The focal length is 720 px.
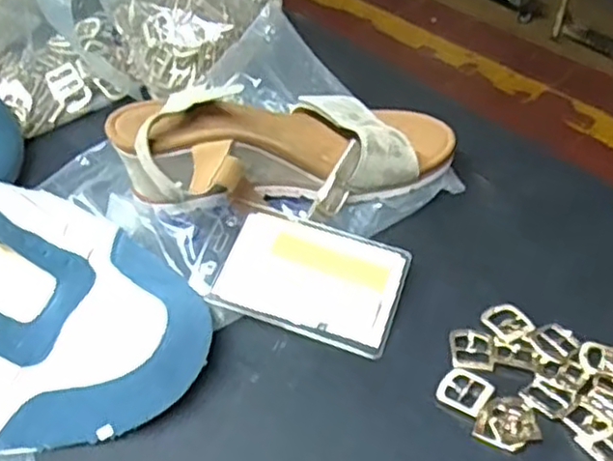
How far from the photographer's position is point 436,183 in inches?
20.13

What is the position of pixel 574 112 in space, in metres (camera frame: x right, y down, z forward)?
(0.677, -0.297, 1.814)

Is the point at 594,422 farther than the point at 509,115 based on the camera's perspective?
No

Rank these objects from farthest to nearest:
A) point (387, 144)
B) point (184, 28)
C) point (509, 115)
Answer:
point (509, 115) → point (184, 28) → point (387, 144)

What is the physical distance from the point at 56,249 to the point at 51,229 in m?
0.017

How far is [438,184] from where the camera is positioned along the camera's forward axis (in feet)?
1.679

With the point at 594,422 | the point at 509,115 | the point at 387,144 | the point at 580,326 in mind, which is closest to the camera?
the point at 594,422

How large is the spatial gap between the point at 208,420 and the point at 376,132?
219 millimetres

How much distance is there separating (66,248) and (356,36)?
178.1cm

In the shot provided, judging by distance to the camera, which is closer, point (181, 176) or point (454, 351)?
point (454, 351)

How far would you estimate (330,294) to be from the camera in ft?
1.444

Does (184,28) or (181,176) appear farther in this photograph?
(184,28)

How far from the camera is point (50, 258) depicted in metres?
0.416

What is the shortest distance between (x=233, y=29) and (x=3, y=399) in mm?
326

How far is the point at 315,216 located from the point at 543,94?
154.0cm

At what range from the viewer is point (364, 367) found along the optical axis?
0.414 meters

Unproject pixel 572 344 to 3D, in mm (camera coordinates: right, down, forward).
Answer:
(155, 66, 419)

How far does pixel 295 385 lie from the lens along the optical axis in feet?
1.327

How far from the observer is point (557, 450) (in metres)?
0.375

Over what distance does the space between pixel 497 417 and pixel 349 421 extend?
79 mm

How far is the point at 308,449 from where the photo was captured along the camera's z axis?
379 mm

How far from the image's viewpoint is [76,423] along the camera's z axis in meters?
0.380

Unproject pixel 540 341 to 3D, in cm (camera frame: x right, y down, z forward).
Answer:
(13.7, 6.5, 42.2)
